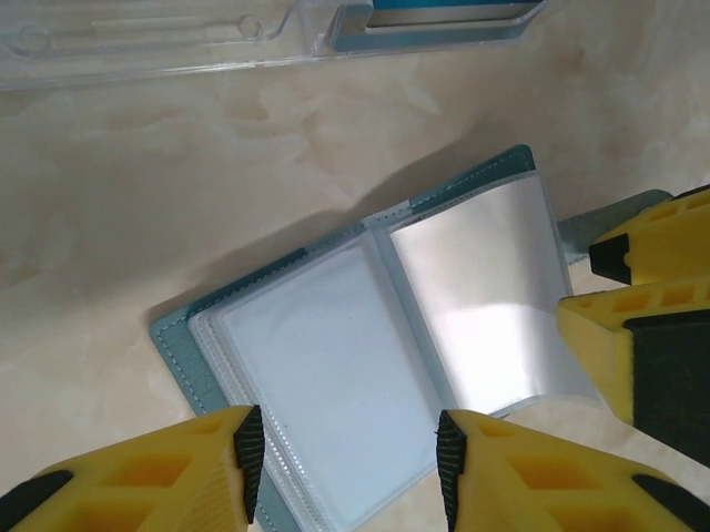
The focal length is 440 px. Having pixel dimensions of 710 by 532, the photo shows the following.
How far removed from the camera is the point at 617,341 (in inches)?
4.74

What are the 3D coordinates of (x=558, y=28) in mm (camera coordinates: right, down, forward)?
(95, -109, 195)

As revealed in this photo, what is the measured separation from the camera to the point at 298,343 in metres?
0.144

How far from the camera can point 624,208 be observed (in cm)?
19.4

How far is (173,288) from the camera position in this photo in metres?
0.144

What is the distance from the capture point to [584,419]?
0.729ft

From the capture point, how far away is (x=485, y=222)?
0.512ft

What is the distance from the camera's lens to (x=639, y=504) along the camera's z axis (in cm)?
5.6

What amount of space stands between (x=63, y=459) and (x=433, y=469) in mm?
133

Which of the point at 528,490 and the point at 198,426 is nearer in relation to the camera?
the point at 528,490

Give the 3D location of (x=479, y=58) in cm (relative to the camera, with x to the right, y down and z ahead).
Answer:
(5.5, -8.8, 18.0)

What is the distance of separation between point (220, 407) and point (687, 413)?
138mm

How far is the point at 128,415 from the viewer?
14.2cm

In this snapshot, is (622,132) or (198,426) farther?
(622,132)

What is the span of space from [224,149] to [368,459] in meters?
0.122

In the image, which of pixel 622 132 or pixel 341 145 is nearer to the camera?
pixel 341 145

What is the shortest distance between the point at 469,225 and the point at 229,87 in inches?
3.75
